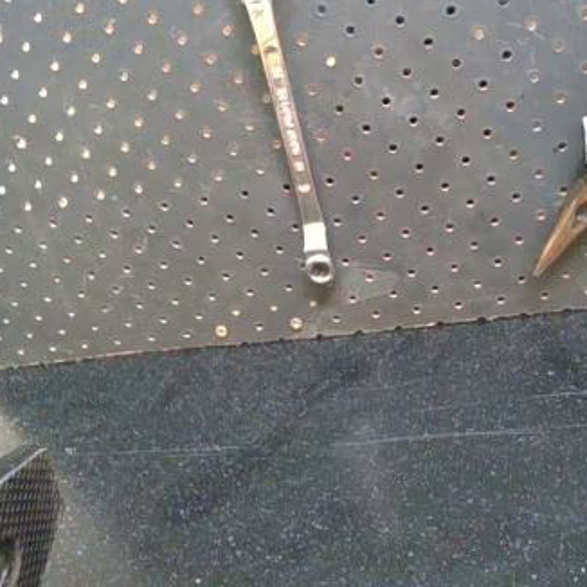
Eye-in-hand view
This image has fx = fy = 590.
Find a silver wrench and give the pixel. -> <283, 101>
